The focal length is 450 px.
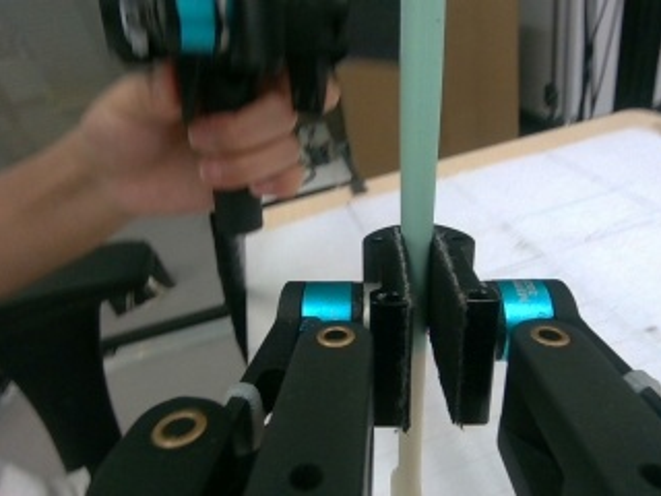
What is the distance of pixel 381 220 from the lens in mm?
475

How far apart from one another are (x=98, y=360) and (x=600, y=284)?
0.46 m

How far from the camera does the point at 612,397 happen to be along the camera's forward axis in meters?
0.05

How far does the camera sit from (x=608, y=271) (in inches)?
12.73

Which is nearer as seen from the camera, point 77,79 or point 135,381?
point 135,381

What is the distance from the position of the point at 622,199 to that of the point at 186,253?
1.81m

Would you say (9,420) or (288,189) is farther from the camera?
(9,420)

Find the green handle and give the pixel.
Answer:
(422, 125)

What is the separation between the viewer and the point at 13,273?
320mm

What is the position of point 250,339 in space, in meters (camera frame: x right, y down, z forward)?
(-0.061, 0.071, 0.355)

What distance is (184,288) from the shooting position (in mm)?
1720

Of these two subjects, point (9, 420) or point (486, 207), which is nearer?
point (486, 207)

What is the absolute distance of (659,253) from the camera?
1.073 ft

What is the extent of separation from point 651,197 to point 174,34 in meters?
0.43

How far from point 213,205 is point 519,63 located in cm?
226.5

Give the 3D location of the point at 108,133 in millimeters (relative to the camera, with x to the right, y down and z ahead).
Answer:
(-117, -61, 247)

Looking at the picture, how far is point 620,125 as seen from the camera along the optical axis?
0.59 metres

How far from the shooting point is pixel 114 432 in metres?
0.48
